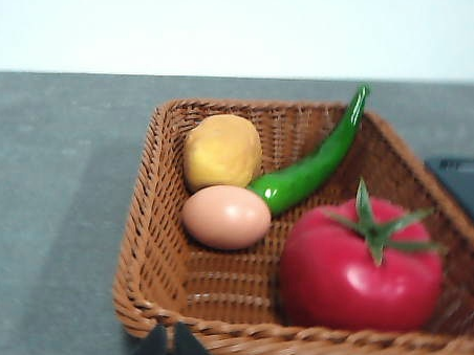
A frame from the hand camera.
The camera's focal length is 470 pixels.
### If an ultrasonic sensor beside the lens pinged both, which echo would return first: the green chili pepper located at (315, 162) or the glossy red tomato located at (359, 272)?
the glossy red tomato

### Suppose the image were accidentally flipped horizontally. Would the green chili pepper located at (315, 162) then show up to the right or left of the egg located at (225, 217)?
left

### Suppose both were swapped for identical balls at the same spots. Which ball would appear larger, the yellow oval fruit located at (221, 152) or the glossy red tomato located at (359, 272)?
the glossy red tomato

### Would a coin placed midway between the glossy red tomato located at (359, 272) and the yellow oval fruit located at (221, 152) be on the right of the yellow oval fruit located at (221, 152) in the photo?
yes

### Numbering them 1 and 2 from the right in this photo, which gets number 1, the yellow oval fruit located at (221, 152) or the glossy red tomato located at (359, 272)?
the glossy red tomato

